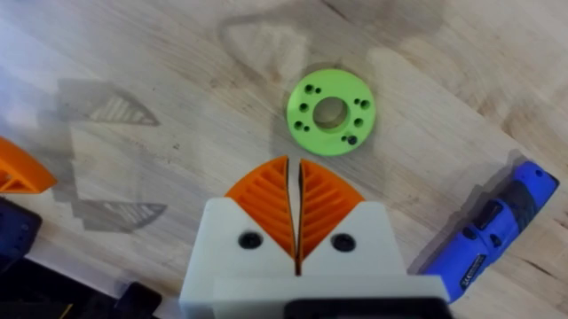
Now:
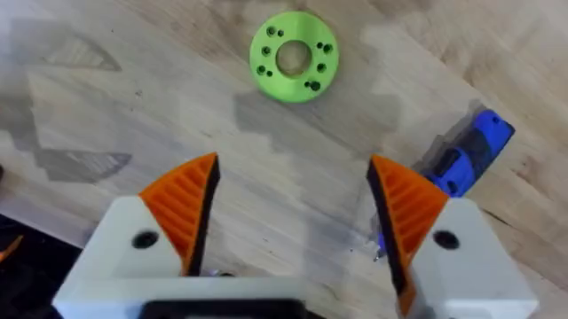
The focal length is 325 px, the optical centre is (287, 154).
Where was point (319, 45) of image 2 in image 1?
[356, 101]
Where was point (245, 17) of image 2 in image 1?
[282, 74]
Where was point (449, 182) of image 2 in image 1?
[492, 236]
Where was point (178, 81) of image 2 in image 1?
[215, 135]
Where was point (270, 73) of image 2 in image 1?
[307, 128]
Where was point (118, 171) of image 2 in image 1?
[152, 221]
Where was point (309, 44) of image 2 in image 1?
[346, 100]
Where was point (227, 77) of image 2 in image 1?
[263, 131]
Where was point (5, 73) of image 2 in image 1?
[51, 130]
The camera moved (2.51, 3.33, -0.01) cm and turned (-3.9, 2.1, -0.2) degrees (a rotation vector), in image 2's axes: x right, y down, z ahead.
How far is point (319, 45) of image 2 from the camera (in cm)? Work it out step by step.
Same point in image 1: (356, 101)
Lens distortion: small
Corrected for the turn = (356, 101) rotated by (3.9, -2.1, 0.2) degrees = (345, 79)
Disparity in y = 79 - 45 = 34 px
Pixels from centre = 79 - 154 = -75 px
Depth = (focal length * move down - pixels from centre * move ahead) / disparity = (325 * 3.33 - (-75) * (-0.01)) / 34 = (1082.25 - 0.75) / 34 = 1081.5 / 34 = 31.8 cm
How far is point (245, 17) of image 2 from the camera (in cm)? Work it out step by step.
Same point in image 1: (282, 74)
Lens distortion: small
Corrected for the turn = (282, 74) rotated by (3.9, -2.1, 0.2) degrees = (270, 50)
Disparity in y = 50 - 17 = 33 px
Pixels from centre = 50 - 154 = -104 px
Depth = (focal length * move down - pixels from centre * move ahead) / disparity = (325 * 3.33 - (-104) * (-0.01)) / 33 = (1082.25 - 1.04) / 33 = 1081.21 / 33 = 32.8 cm
